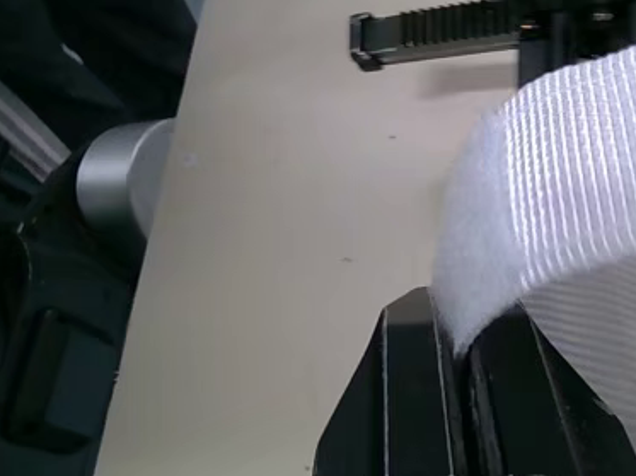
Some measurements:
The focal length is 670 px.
<question>How far is the surface at (164,200) from where the picture was taken? [cm]</question>
<answer>22.4 cm</answer>
<question>Calculate the distance from the surface at (355,441) to the surface at (572,123). [cm]</question>
<answer>4.1 cm</answer>
<question>Tell me which of the surface at (219,367) and the surface at (355,441) is more distant from the lens.</question>
<answer>the surface at (219,367)</answer>
<question>What depth does the camera see the surface at (263,261) at? [cm]</question>
<answer>20.1 cm</answer>
<question>What's the range from the camera to the surface at (104,289)? [cm]</question>
<answer>34.5 cm</answer>
<question>Give the depth of the surface at (572,123) relative to the camera. [cm]</question>
<answer>7.0 cm</answer>
<question>How far does the camera sit from the surface at (575,205)? [cm]</question>
<answer>6.7 cm</answer>
<question>I'd like to know the distance between the surface at (219,367) and the surface at (263,261). [cm]</question>
<answer>3.3 cm</answer>
